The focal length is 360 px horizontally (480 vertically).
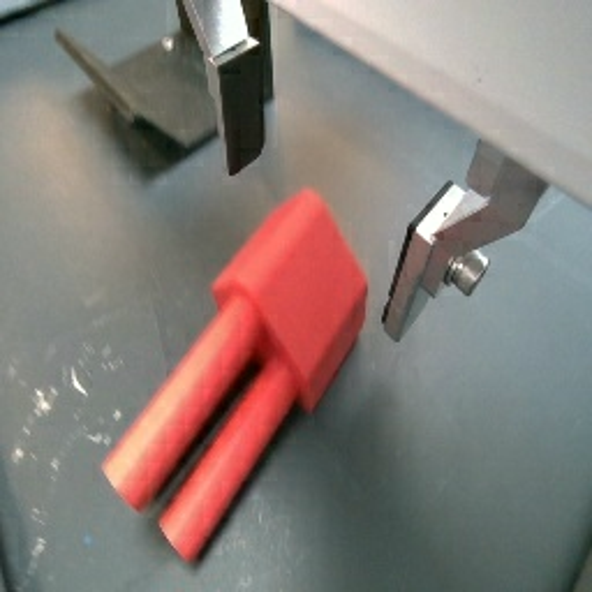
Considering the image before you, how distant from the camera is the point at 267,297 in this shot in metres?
0.125

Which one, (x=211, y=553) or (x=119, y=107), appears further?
(x=119, y=107)

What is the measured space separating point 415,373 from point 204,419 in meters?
0.094

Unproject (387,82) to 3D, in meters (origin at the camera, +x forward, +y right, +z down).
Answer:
(0.279, 0.076, -0.126)

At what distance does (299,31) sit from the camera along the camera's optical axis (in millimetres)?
326

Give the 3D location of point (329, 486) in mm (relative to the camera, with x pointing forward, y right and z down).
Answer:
(140, 16, 55)

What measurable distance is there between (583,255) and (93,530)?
25.0cm

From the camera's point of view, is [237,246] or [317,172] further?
[317,172]

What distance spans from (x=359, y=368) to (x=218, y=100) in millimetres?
106

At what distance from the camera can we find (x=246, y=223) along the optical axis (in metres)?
0.211

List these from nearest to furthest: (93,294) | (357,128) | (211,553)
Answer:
(211,553) → (93,294) → (357,128)

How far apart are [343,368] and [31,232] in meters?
0.193

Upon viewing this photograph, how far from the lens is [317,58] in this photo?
0.300 m

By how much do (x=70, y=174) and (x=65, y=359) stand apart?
4.54 inches

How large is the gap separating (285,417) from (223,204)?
0.110 m

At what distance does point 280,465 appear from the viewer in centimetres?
14.4

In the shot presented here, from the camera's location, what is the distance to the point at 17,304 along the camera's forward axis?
7.44 inches

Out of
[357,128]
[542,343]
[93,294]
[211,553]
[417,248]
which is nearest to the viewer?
[417,248]

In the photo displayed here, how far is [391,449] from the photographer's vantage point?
14.6 cm

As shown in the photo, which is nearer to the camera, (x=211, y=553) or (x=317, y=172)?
(x=211, y=553)

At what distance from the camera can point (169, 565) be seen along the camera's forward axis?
0.129m

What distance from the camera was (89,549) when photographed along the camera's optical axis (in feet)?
0.435

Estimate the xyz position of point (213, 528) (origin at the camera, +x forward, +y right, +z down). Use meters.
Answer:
(0.128, -0.027, 0.061)
